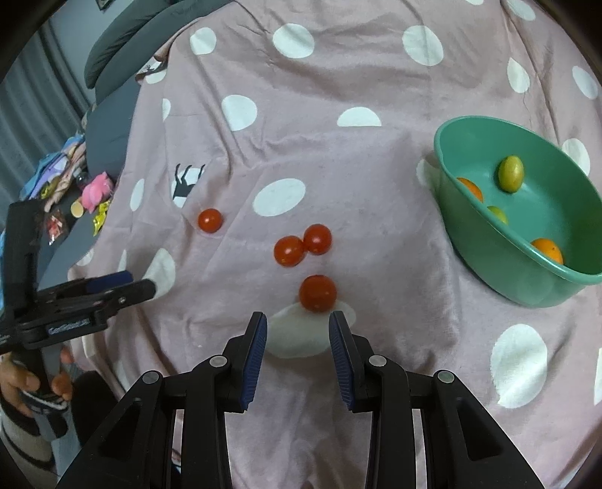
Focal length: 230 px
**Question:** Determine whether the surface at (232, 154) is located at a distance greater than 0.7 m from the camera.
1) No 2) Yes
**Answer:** 1

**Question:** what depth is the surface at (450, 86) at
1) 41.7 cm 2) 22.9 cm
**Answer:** 2

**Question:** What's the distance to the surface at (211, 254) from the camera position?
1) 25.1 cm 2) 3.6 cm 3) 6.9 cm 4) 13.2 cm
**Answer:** 1

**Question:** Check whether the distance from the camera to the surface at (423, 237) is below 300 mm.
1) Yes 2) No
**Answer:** 1

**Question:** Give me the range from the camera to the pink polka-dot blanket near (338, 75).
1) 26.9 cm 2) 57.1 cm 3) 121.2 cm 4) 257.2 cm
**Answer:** 1

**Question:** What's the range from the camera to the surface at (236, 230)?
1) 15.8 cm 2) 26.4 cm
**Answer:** 2

